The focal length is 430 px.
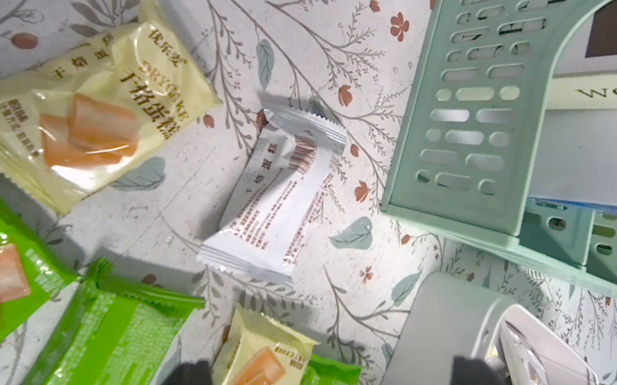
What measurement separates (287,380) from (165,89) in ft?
0.477

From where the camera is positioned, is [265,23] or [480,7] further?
[480,7]

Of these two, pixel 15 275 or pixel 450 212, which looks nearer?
pixel 15 275

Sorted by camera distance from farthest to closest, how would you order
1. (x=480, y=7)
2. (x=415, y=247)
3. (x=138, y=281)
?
(x=415, y=247) → (x=480, y=7) → (x=138, y=281)

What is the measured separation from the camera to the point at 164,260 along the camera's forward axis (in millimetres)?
202

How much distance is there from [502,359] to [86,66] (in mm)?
356

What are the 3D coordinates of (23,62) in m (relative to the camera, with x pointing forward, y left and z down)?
(0.159, 0.105, -0.046)

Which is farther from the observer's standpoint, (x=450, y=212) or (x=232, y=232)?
(x=450, y=212)

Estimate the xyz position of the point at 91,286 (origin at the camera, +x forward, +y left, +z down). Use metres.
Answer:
(0.173, 0.083, 0.032)

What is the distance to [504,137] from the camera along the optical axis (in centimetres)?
21.6

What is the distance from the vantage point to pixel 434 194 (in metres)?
0.244

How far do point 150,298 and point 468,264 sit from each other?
24.0 centimetres

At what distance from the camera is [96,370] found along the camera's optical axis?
176 mm

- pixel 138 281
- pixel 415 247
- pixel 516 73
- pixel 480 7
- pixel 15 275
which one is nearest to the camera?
pixel 15 275

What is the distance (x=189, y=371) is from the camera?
0.304 feet

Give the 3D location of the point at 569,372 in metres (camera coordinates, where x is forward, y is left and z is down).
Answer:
(0.375, -0.221, 0.140)

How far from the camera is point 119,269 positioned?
19.1 cm

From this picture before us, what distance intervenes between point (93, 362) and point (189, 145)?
8.8 cm

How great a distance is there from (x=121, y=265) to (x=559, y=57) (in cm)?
22.3

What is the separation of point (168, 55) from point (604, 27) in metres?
0.197

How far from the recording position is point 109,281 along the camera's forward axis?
0.590 feet

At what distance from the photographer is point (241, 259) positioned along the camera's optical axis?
209mm

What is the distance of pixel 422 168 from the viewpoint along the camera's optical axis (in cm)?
25.6
